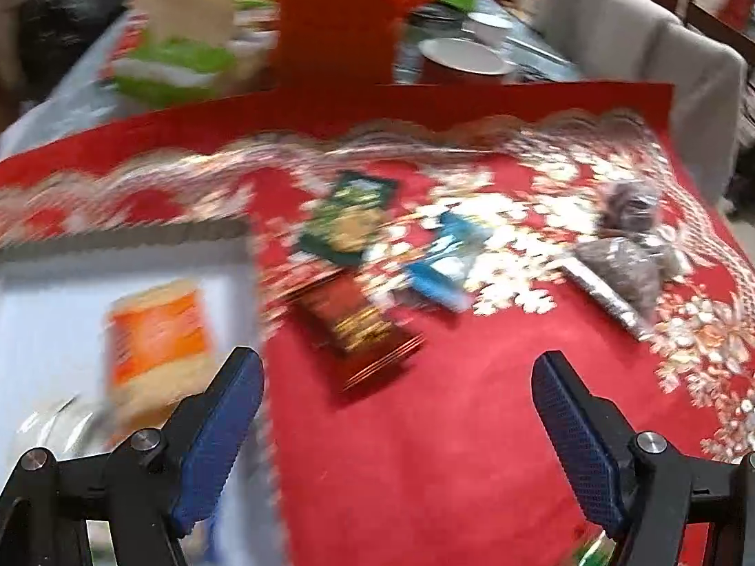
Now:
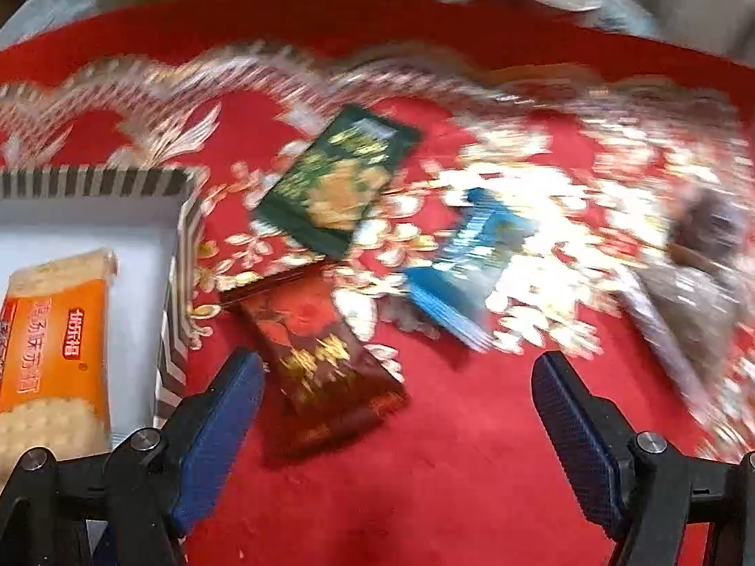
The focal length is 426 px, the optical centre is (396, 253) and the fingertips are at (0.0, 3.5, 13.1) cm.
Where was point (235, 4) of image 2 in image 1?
[247, 105]
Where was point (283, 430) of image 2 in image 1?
[341, 375]
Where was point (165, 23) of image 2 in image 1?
[193, 122]
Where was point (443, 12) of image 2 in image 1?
[399, 95]
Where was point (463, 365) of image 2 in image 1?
[454, 327]
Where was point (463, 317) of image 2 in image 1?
[449, 292]
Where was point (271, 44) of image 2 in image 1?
[279, 133]
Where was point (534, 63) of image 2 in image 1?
[473, 120]
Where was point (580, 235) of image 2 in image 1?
[525, 234]
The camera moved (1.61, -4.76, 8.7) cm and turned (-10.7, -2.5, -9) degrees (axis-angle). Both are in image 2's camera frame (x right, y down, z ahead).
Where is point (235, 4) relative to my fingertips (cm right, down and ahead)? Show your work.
Same point in image 1: (247, 105)
Lens distortion: too large to triangulate
Depth by eye ≈ 22.7 cm
Right of the camera ≈ -10.4 cm
Down from the camera ≈ -16.1 cm
From the fingertips = (right, down, depth) - fingertips = (-10.4, -16.1, 22.7) - (0.0, 3.5, 13.1) = (-10.4, -19.6, 9.6) cm
Between the fingers? no
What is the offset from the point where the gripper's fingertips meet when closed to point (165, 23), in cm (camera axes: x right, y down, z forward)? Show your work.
Same point in image 1: (193, 122)
Lens distortion: too large to triangulate
Depth by eye ≈ 22.5 cm
Right of the camera ≈ -15.5 cm
Down from the camera ≈ -15.5 cm
From the fingertips = (right, down, depth) - fingertips = (-15.5, -15.5, 22.5) - (0.0, 3.5, 13.1) = (-15.5, -19.0, 9.4) cm
Between the fingers? no
